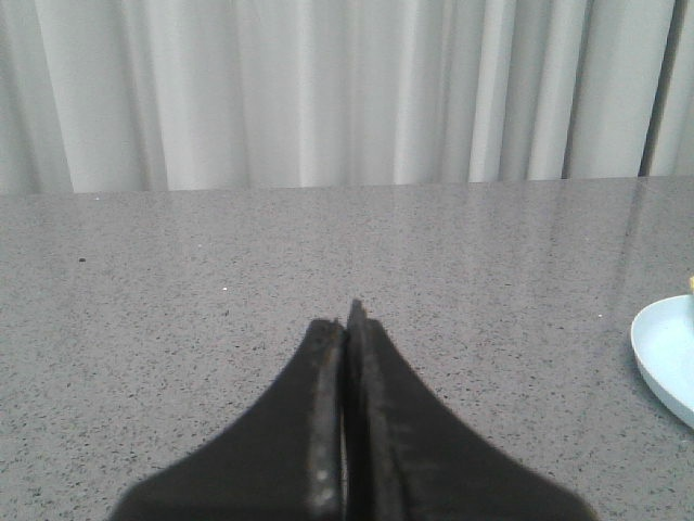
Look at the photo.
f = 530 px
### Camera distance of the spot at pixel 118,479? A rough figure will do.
12 inches

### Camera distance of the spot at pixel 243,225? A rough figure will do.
24 inches

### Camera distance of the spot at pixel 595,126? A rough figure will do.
30 inches

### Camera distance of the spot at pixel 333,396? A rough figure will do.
3 inches

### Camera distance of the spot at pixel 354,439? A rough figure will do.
4 inches

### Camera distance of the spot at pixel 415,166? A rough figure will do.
29 inches

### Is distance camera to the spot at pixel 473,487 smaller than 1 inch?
no

